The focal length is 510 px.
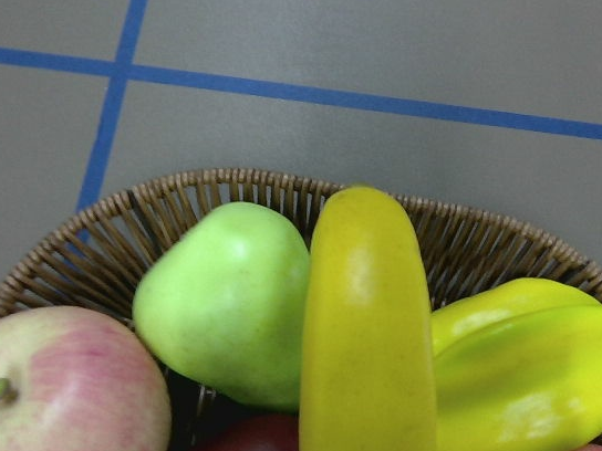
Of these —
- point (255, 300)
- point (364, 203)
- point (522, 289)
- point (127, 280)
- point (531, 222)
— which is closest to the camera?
point (364, 203)

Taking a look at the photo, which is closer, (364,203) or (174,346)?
(364,203)

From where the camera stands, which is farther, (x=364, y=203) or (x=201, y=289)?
(x=201, y=289)

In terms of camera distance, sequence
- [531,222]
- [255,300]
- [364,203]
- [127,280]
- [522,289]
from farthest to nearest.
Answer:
[531,222] → [127,280] → [522,289] → [255,300] → [364,203]

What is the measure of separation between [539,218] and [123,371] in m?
0.224

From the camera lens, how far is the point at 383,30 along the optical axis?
310mm

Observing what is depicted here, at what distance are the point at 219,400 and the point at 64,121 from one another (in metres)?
0.174

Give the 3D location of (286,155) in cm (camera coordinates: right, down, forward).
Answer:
(-0.8, -3.9, 28.3)

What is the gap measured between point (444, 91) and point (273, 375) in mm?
198

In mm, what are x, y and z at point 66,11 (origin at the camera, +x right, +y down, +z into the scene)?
(-137, -126, 305)

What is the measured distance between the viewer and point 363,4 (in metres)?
0.315

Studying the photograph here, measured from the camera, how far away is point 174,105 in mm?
290

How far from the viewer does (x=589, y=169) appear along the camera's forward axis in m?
0.287

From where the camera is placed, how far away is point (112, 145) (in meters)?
0.282

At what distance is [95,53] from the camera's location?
29.8cm

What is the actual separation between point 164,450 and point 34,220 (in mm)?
149

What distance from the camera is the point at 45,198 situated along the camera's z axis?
27.2cm

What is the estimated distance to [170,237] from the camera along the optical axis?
0.785 ft

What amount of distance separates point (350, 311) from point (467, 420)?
7.5cm

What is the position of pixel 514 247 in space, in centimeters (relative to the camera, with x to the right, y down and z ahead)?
(9.8, 1.0, 23.1)

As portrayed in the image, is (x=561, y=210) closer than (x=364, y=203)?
No

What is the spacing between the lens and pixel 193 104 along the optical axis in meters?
0.291
